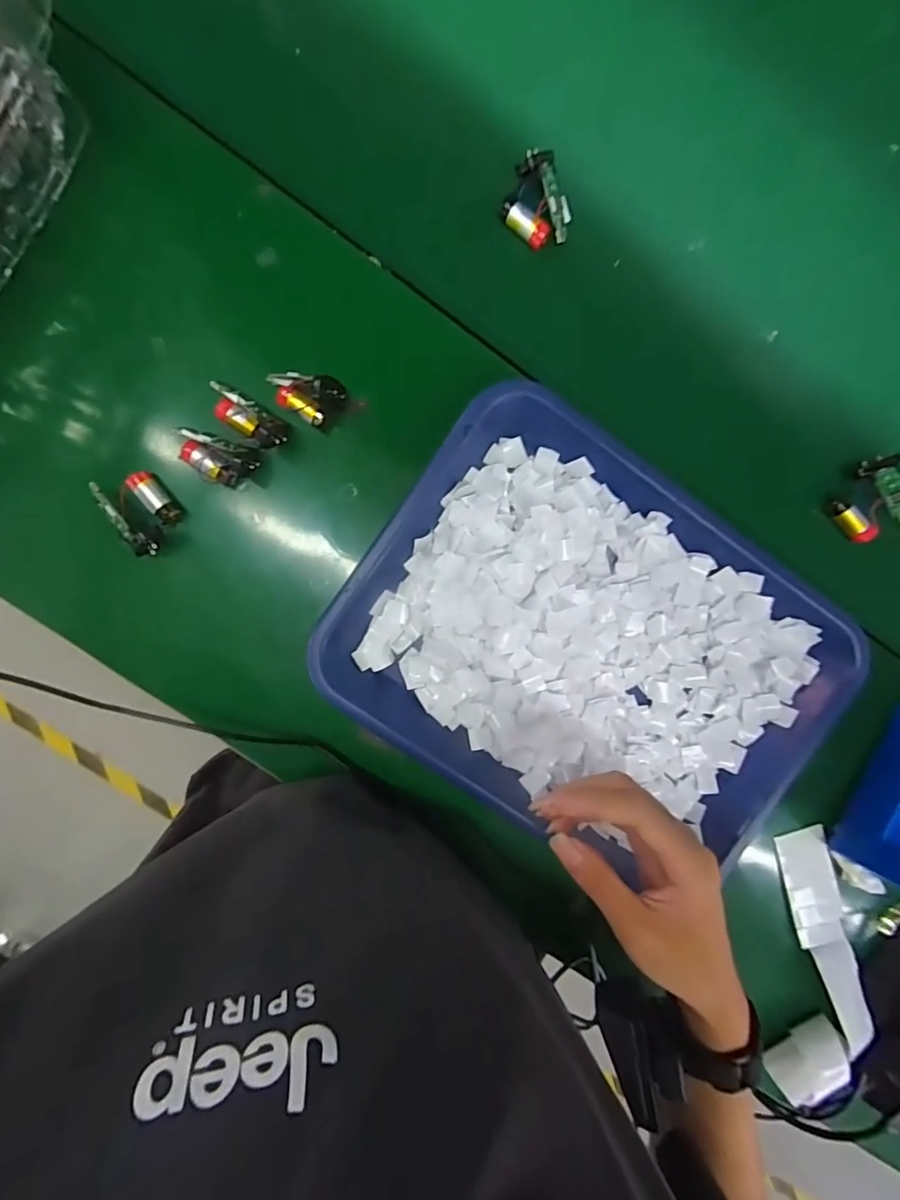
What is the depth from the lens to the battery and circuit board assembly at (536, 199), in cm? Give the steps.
Edges: (536, 148), (536, 251)
Actual span across the view ≈ 6.9 cm
Span in pixels = 251 - 148 = 103 px
Focal length ≈ 520 px
Distance from the camera = focal length × actual span / span in pixels = 520 × 6.9 / 103 = 34.8 cm
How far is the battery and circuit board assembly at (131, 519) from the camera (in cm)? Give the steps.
Edges: (90, 481), (153, 557)
Actual span across the view ≈ 6.6 cm
Span in pixels = √((153 - 90)² + (557 - 481)²) = 99 px
Distance from the camera = focal length × actual span / span in pixels = 520 × 6.6 / 99 = 34.7 cm
